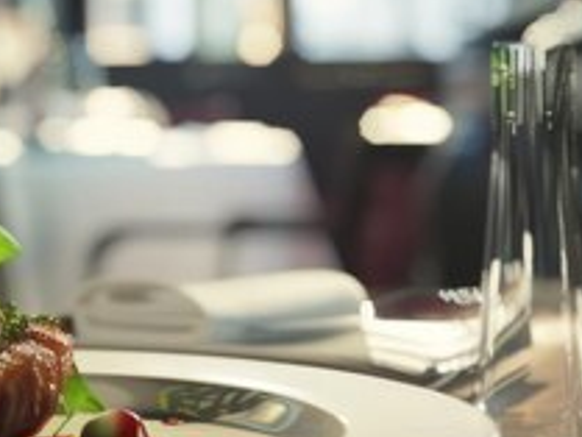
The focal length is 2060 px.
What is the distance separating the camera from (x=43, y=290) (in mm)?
3762

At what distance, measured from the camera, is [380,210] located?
598cm

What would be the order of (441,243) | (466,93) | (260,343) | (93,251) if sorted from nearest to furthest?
(260,343), (93,251), (441,243), (466,93)

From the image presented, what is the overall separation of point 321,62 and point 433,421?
23.5 ft

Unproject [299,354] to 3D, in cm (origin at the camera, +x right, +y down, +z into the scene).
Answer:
(0, 7, 107)

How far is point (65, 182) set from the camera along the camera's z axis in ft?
12.8

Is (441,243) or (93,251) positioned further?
(441,243)

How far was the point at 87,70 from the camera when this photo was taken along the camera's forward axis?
524 centimetres

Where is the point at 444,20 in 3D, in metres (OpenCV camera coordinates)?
(0.57, -0.74, 7.73)

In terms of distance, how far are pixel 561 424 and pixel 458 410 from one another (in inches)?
2.6

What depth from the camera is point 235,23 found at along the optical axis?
8.12 meters

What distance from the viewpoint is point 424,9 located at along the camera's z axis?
775 cm

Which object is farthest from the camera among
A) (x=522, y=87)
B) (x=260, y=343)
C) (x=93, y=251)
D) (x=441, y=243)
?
(x=441, y=243)

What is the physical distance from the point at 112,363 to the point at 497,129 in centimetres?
22

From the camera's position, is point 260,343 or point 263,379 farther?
point 260,343

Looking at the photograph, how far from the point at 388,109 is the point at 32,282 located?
13.4 feet

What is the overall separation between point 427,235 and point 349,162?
1.16 meters

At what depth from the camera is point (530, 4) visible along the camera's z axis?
23.8 ft

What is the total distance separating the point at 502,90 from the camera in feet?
2.70

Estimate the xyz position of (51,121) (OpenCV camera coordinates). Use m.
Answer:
(-0.52, -0.21, 4.41)

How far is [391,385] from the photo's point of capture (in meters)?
0.81

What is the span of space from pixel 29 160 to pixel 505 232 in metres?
3.15

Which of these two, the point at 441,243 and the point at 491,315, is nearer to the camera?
the point at 491,315
